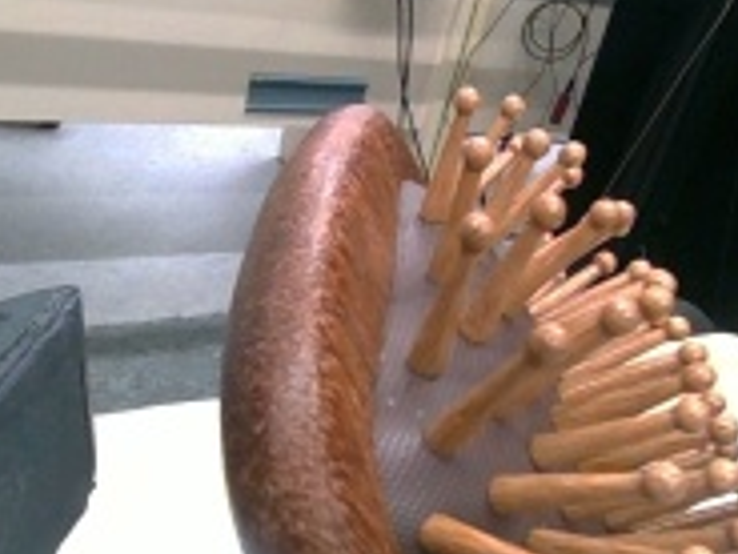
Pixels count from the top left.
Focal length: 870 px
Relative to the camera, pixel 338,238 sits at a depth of 8 cm.
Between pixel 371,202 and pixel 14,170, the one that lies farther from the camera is pixel 14,170.
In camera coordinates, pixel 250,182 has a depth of 197 cm.
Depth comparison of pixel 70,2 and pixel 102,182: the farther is pixel 102,182.
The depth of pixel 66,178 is 180 cm.
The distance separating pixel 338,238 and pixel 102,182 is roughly 184 cm.
